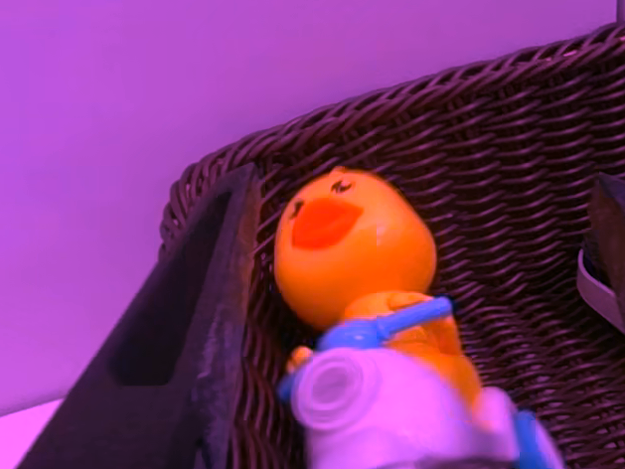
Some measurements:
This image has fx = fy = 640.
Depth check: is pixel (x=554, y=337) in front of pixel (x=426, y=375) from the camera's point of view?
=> No.
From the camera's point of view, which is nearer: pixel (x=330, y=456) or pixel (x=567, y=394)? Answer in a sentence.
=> Pixel (x=330, y=456) is closest.
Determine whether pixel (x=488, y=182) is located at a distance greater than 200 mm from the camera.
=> Yes.
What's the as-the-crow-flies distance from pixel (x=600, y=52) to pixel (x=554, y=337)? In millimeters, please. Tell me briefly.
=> roughly 111 mm
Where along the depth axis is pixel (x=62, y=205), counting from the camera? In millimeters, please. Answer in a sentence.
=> The depth is 255 mm.
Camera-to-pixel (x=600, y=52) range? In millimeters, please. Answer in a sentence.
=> The depth is 224 mm.
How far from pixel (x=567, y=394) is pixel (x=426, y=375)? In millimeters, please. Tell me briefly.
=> Estimated: 97 mm.
